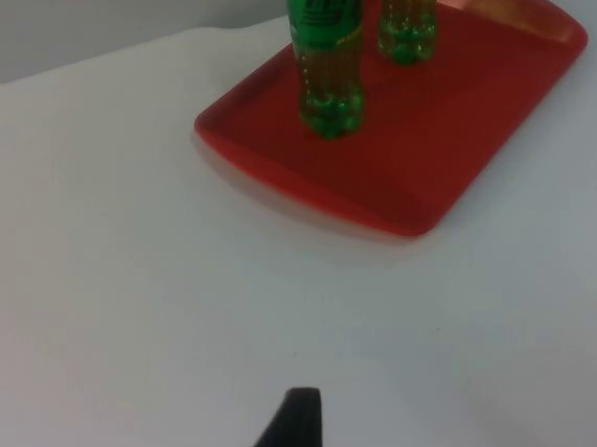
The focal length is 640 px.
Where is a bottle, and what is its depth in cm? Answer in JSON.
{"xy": [326, 19], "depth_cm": 50.0}
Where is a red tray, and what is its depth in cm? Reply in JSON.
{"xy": [440, 115], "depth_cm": 61.3}
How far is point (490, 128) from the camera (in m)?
0.597
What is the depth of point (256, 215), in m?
0.542
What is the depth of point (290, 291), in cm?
48.9
